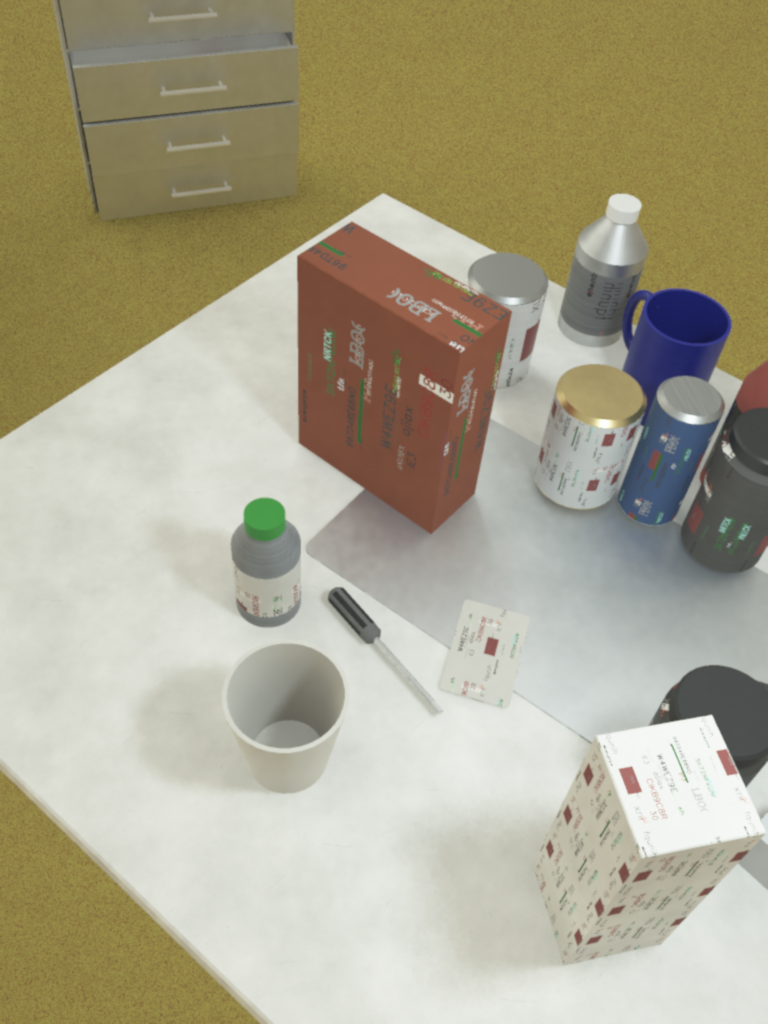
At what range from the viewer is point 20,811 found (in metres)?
1.61

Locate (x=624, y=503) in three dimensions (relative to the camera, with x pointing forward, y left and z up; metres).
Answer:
(0.859, -0.208, 0.007)

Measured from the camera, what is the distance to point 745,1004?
0.62m

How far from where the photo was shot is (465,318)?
2.310 ft

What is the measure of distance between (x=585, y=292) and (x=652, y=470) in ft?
0.79

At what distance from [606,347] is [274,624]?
1.539ft

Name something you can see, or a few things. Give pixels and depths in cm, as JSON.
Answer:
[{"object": "card", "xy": [485, 654], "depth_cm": 76.8}, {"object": "bottle", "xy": [604, 275], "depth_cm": 94.3}]

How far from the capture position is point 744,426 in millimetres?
753

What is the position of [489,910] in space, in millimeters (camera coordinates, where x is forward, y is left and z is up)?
(649, -69, -261)

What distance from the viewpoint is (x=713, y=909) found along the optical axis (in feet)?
2.16

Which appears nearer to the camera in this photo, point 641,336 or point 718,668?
point 718,668

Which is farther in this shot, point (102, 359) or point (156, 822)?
point (102, 359)

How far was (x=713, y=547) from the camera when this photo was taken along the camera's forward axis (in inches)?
31.94

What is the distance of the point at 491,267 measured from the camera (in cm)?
90.4

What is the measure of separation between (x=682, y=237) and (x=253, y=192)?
1182mm

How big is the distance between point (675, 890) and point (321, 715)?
0.27m

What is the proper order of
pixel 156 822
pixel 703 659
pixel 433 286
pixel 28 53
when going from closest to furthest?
pixel 156 822 → pixel 433 286 → pixel 703 659 → pixel 28 53

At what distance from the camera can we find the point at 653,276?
8.574ft
